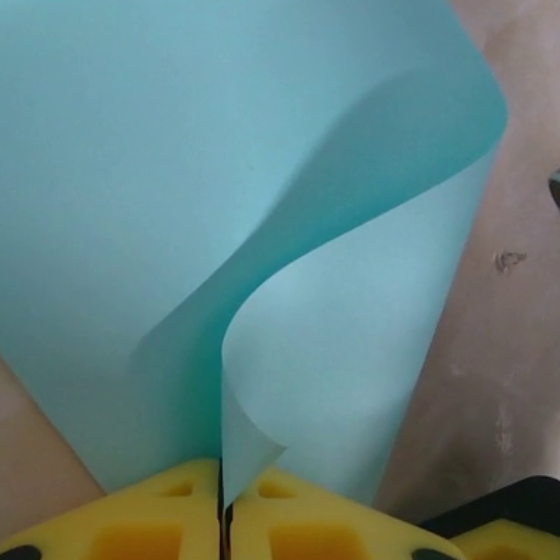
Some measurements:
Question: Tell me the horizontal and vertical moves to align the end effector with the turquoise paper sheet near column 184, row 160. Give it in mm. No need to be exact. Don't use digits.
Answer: left six millimetres; up fifty-two millimetres

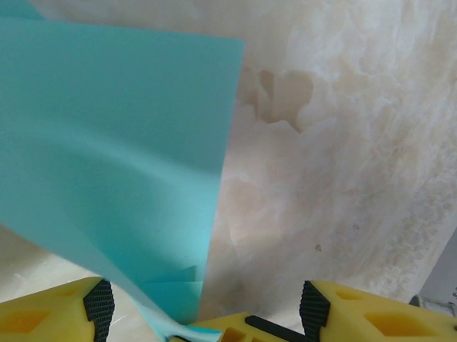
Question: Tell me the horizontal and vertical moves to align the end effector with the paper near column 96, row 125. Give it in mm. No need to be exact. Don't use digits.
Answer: left thirty-four millimetres; up forty-seven millimetres

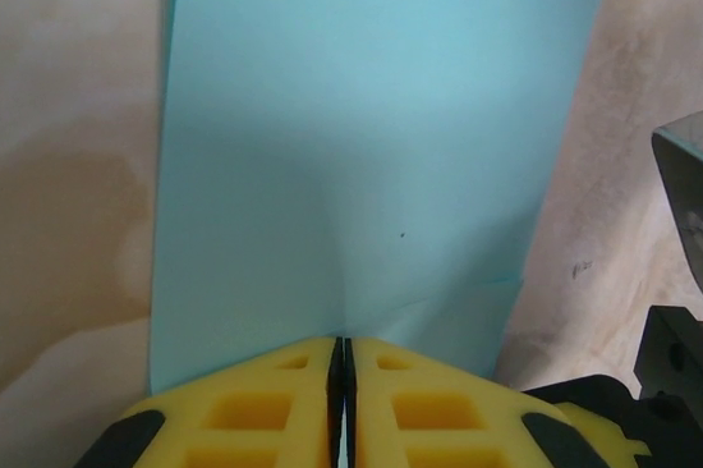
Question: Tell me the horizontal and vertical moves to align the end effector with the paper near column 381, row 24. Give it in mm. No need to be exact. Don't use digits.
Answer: right six millimetres; up fifty-eight millimetres

